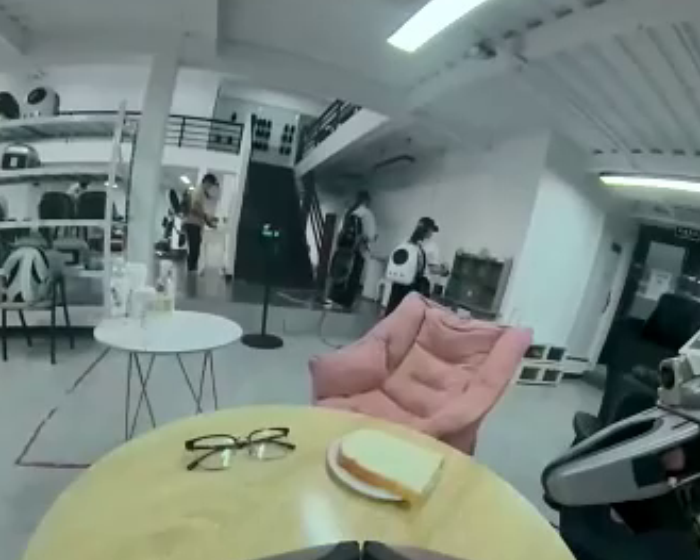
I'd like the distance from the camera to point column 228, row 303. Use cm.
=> 337.6
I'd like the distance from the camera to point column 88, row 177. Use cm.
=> 252.7
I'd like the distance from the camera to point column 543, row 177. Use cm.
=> 332.7
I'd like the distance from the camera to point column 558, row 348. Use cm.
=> 337.5
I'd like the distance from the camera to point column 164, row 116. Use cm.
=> 284.3
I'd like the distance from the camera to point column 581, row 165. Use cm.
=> 346.8
